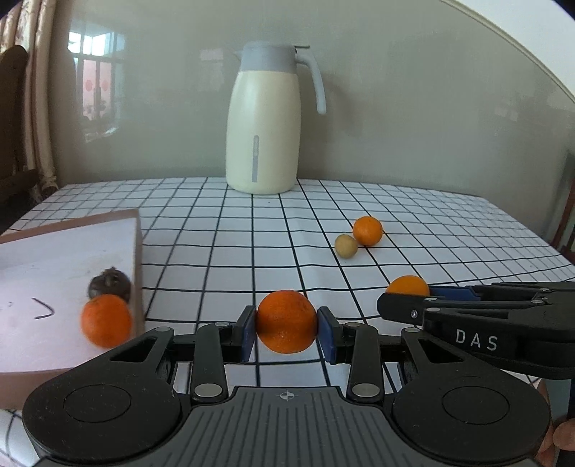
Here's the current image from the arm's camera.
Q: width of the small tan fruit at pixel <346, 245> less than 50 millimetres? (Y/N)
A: Y
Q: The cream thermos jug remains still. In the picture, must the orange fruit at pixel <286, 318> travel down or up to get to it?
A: up
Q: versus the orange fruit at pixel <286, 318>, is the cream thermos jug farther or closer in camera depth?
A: farther
